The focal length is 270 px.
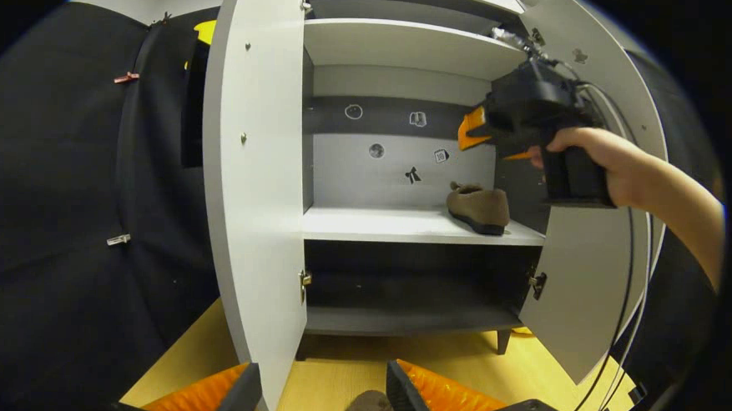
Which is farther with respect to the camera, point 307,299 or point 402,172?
point 402,172

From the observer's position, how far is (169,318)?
2.208 feet

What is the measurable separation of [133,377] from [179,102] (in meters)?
1.126

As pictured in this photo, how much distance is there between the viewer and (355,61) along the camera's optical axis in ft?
1.957

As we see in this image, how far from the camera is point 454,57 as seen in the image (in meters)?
0.527

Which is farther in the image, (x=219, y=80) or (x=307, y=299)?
(x=307, y=299)

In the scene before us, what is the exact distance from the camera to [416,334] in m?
0.433

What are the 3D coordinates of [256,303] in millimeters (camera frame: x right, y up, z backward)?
(-97, -99, -208)

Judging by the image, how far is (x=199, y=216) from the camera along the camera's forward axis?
0.744 meters

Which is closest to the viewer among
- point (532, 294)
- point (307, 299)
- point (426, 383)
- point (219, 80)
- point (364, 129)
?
point (426, 383)

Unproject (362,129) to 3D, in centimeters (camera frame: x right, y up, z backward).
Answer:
(-0.3, 22.1, -65.7)

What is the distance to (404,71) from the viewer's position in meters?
0.637

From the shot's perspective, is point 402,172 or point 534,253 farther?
point 402,172

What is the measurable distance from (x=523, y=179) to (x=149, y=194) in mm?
1082

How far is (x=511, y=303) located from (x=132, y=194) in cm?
115.1

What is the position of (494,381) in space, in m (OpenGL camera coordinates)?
(0.294, -0.394, -0.393)

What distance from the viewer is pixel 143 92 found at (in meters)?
0.633

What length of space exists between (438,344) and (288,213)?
50.0 centimetres

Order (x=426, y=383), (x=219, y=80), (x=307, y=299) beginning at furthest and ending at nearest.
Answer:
(x=307, y=299) > (x=219, y=80) > (x=426, y=383)

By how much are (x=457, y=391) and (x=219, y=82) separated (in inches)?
9.64

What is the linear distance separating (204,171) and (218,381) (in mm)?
147

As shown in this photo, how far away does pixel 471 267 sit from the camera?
0.708 m

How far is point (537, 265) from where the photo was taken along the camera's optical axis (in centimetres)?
44.5
